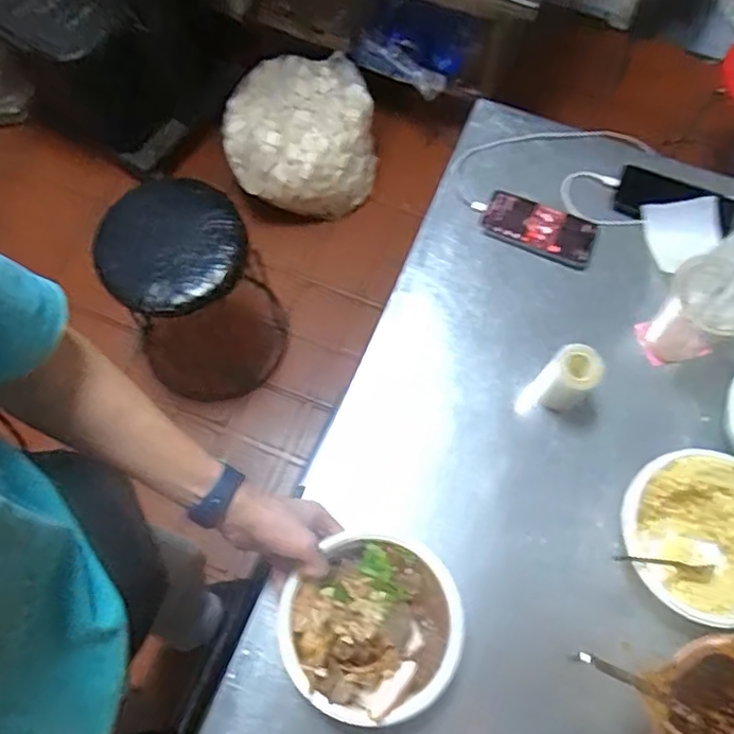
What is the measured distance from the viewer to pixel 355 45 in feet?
5.306

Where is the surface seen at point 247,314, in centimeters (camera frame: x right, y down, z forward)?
(-30.1, -13.2, 163.4)

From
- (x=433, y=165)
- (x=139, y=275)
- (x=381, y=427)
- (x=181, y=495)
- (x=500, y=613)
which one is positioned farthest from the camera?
(x=433, y=165)

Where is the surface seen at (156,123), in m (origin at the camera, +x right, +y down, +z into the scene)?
(-0.529, -0.611, 1.627)

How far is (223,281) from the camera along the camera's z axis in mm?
1165

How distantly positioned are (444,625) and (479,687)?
0.086 meters

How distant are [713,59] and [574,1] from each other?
497 mm

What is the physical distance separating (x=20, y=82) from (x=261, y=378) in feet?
3.042

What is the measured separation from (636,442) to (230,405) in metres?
1.033

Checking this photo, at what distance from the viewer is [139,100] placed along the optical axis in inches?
62.95

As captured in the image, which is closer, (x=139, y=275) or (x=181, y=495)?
(x=181, y=495)

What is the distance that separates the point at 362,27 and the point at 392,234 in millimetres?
548

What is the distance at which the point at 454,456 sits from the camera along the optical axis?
74.0cm

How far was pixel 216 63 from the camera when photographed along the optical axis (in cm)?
158.7

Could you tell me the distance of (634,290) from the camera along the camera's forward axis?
0.808 metres

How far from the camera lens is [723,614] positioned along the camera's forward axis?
0.626 meters

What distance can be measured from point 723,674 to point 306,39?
161.4cm

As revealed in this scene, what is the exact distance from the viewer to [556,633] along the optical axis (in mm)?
667

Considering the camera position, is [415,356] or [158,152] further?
[158,152]

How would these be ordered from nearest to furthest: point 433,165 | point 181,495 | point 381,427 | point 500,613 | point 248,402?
point 181,495 → point 500,613 → point 381,427 → point 248,402 → point 433,165

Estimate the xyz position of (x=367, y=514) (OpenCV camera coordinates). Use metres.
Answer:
(0.001, 0.163, 0.713)

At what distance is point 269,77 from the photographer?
5.056ft

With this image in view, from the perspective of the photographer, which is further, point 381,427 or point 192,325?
point 192,325
